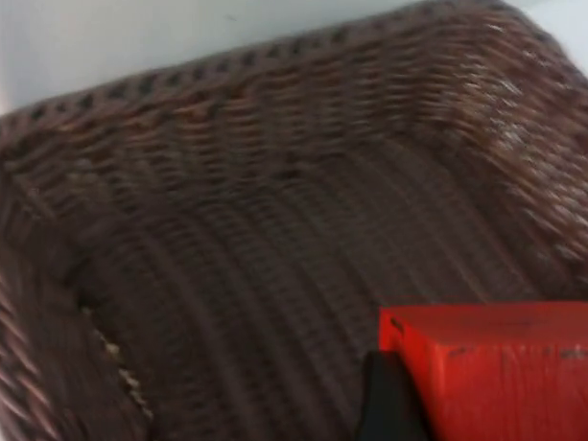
In camera coordinates, the cube @ (506, 375) has a depth of 8 centimeters.
The direct distance between the cube @ (506, 375) and the woven basket floor @ (272, 250) works out to 19 centimeters.
Measured from the camera, the farther of point (58, 313) and point (458, 193) is point (458, 193).
From the viewpoint of this photo, the woven basket floor @ (272, 250) is 27 centimeters away.
